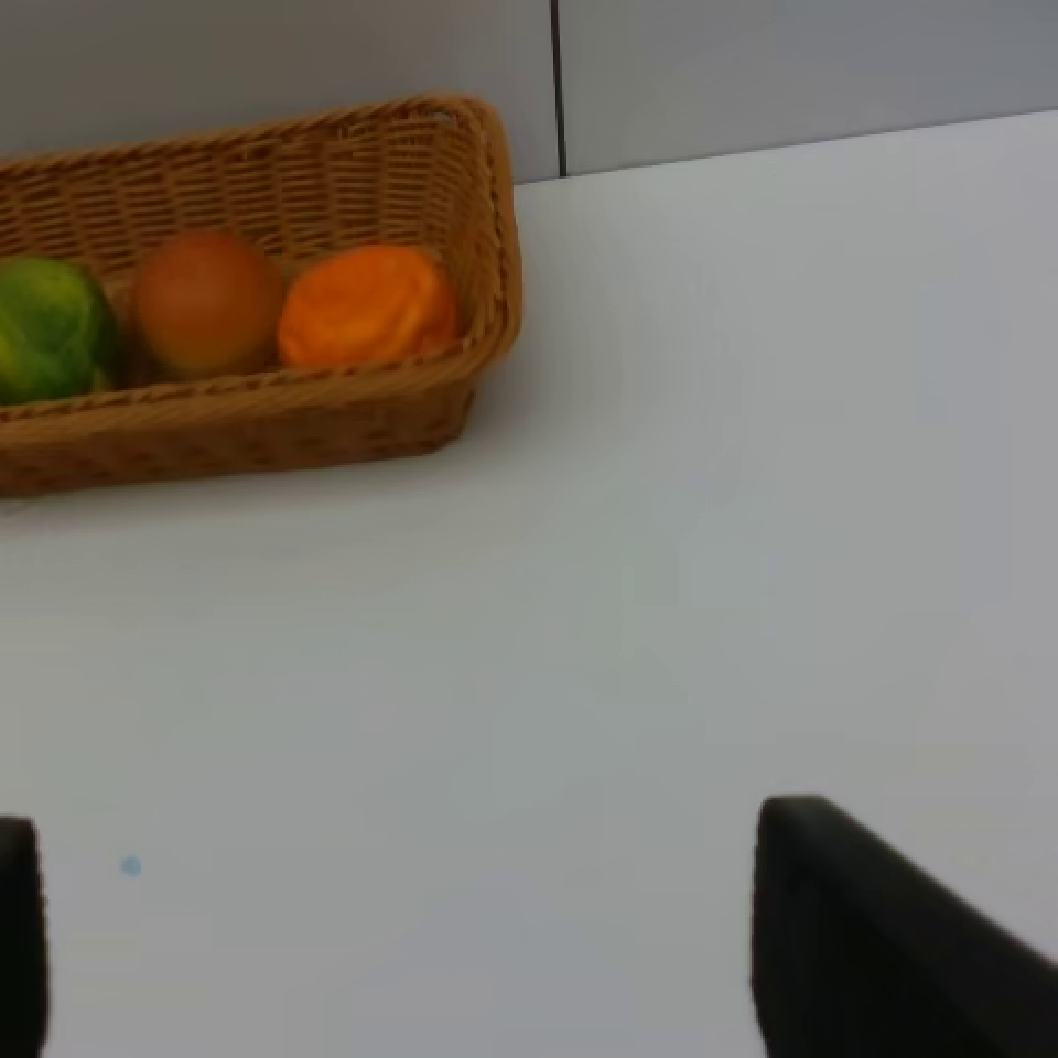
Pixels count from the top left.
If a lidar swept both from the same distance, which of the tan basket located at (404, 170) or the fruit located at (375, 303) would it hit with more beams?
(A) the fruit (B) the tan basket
B
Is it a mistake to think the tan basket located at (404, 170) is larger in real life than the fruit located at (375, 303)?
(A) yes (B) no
B
